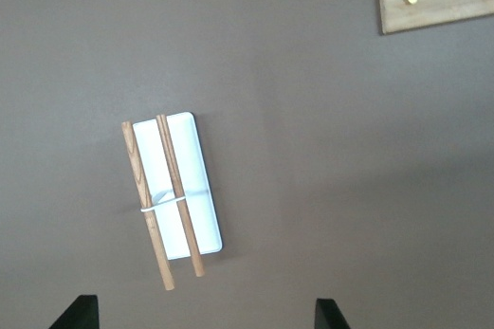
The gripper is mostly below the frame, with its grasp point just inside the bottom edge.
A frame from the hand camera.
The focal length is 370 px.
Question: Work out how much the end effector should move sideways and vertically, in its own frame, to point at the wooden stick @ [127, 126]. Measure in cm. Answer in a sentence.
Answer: To center the wooden stick @ [127, 126] on the tool axis, the gripper moves 12.6 centimetres to the left and 10.5 centimetres up.

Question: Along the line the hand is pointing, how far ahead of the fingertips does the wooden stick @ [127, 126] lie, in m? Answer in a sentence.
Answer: Moving straight along its axis, the tool tip reaches the level of the wooden stick @ [127, 126] after 0.328 metres.

